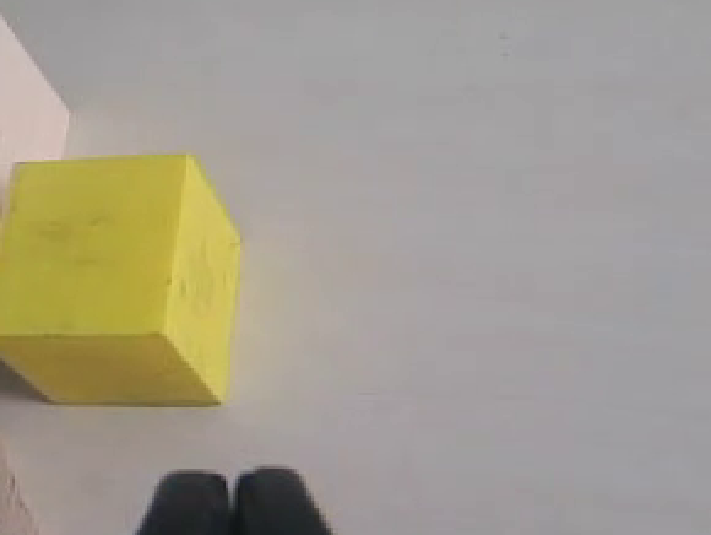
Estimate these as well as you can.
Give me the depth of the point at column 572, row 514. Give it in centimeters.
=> I'd say 34.9 cm.
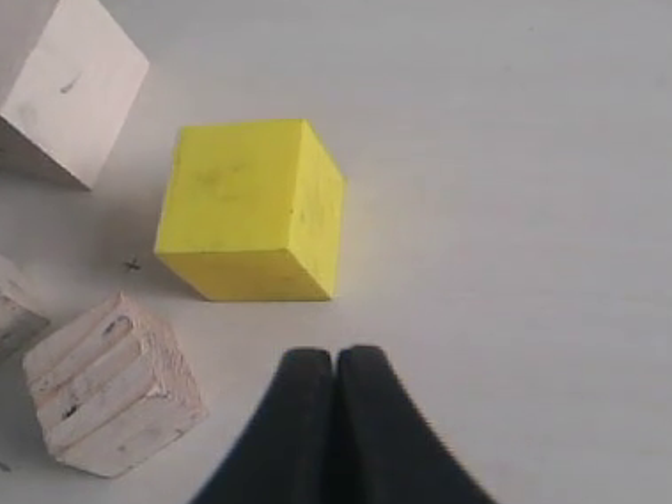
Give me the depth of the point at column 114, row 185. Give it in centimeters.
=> I'd say 44.9 cm.
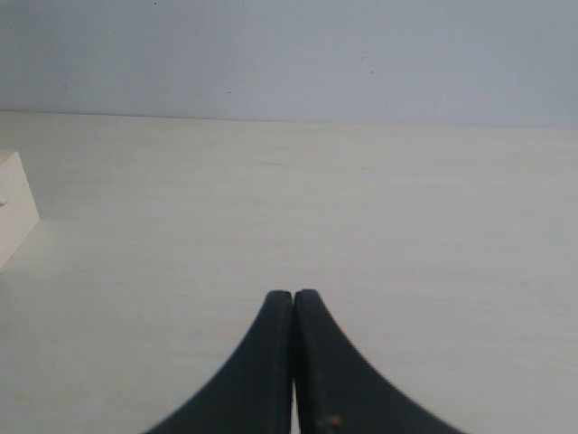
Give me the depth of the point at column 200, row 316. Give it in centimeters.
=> I'd say 35.0 cm.
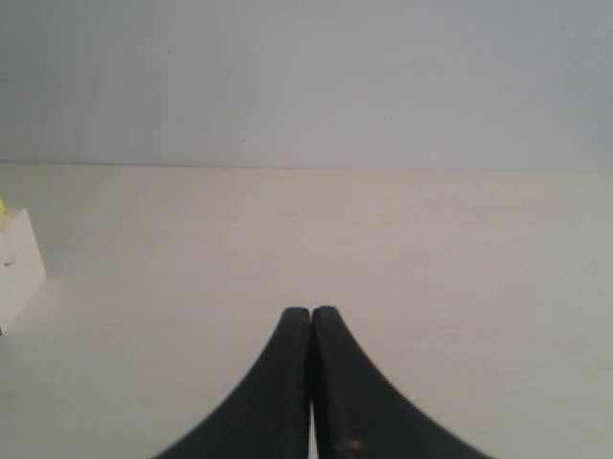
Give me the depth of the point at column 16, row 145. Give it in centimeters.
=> I'd say 70.2 cm.
